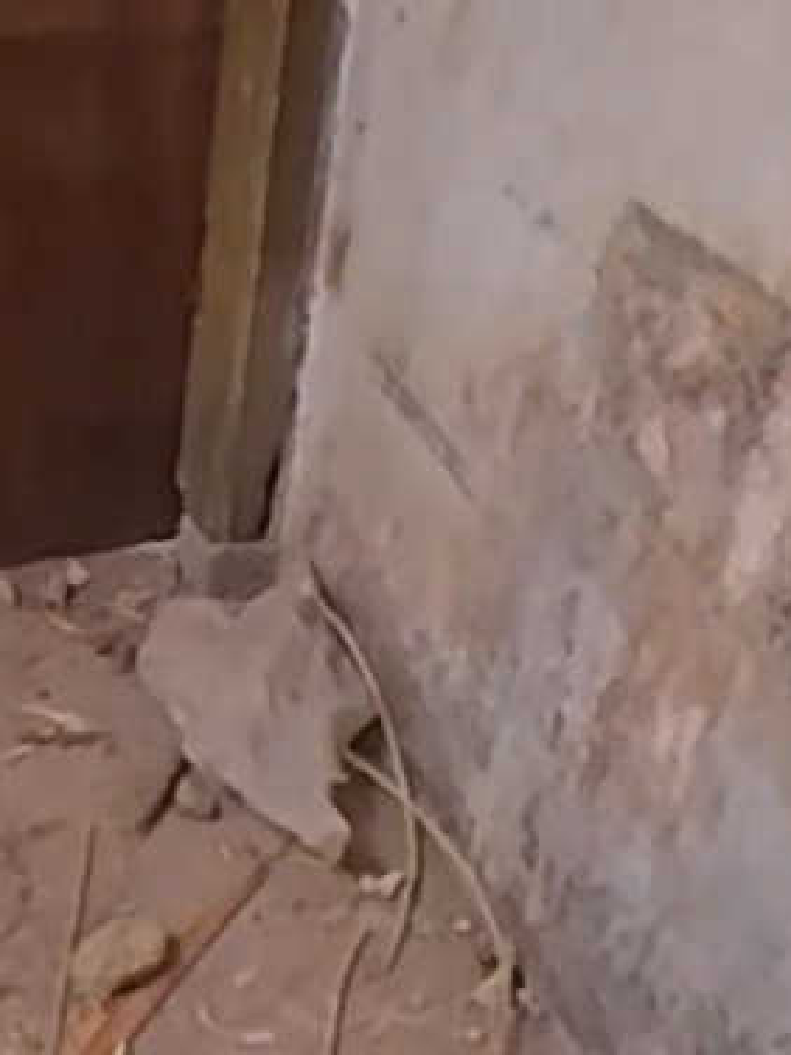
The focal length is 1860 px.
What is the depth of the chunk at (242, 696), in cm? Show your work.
Opposite edges: (204, 598), (338, 861)
True span ≈ 24.2 cm
Span in the image = √((338 - 204)² + (861 - 598)²) = 295 px
Depth = focal length × true span / span in the image = 1860 × 24.2 / 295 = 152.6 cm
